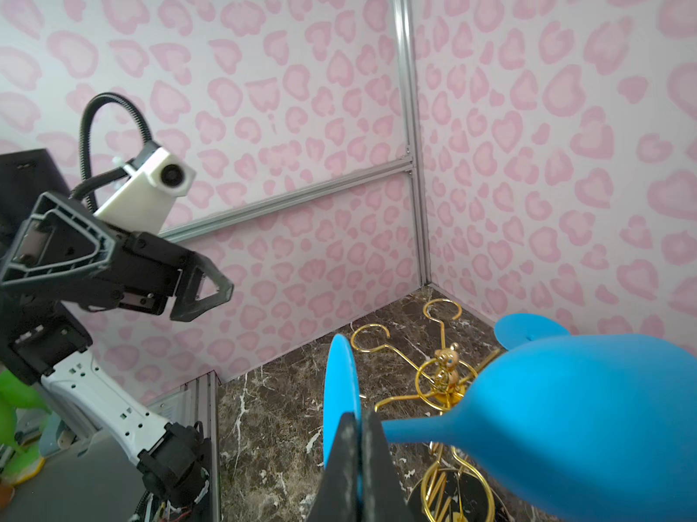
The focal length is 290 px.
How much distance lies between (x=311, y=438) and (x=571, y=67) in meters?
0.791

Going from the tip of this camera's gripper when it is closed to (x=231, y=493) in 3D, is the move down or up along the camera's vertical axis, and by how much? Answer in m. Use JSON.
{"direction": "down", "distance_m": 0.355}

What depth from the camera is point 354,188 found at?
857mm

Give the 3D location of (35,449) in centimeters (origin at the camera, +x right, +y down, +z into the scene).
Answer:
(-74.8, 42.3, 72.0)

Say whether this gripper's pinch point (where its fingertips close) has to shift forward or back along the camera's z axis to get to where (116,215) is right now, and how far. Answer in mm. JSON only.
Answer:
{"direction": "forward", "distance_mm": 166}

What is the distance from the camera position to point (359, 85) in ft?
2.534

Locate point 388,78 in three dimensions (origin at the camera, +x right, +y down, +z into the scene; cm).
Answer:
(11.1, -46.3, 79.5)

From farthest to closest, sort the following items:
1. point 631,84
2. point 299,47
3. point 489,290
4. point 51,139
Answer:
point 489,290
point 299,47
point 51,139
point 631,84

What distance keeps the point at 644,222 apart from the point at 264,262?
2.594 feet

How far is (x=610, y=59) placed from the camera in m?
0.422

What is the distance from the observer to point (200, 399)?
2.503 ft

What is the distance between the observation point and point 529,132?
56.3 centimetres

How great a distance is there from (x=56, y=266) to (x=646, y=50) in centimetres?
68.0

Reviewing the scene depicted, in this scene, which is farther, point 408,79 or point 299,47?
point 408,79

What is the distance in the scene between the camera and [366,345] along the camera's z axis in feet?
2.649

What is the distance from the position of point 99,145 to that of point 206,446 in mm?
628

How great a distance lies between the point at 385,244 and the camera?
37.65 inches

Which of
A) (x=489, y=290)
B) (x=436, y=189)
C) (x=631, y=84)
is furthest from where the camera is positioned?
(x=436, y=189)

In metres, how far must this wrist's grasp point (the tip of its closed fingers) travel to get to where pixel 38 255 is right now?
0.244

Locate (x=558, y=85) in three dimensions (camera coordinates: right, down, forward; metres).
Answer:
(0.363, -0.284, 0.496)

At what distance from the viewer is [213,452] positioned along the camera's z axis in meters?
0.626

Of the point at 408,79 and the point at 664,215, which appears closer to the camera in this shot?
the point at 664,215

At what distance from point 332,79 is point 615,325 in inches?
31.06

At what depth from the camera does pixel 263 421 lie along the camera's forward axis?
0.668 m

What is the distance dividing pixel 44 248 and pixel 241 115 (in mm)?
579

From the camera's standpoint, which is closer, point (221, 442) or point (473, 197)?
point (221, 442)

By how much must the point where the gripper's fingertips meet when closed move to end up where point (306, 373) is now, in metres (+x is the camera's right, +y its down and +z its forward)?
(-0.111, 0.223, 0.671)
